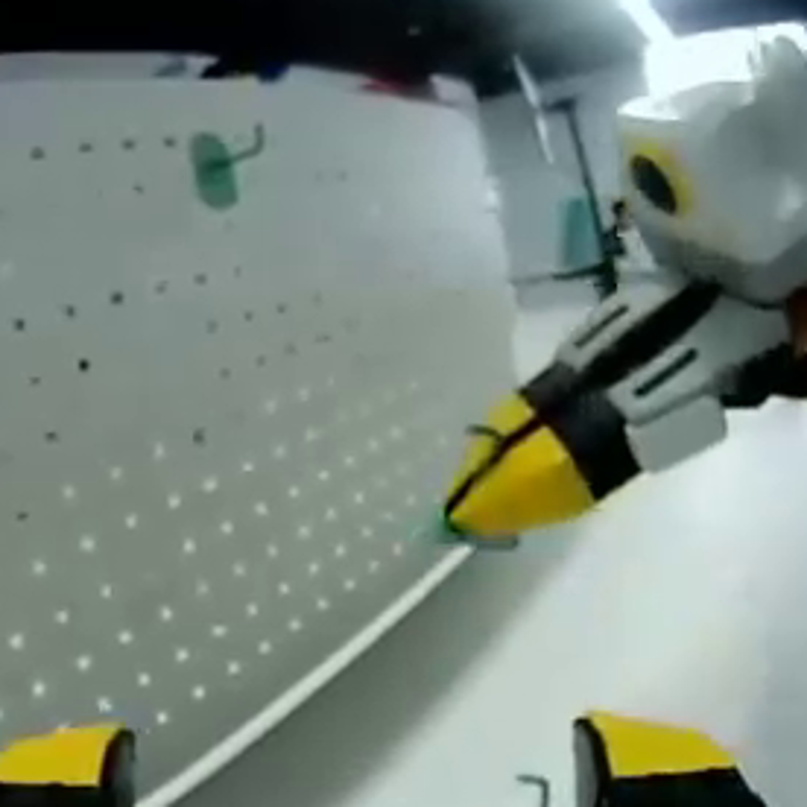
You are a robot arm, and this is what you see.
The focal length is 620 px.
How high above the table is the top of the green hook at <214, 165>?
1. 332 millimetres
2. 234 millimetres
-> 1
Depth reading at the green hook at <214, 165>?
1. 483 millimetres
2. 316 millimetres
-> 2
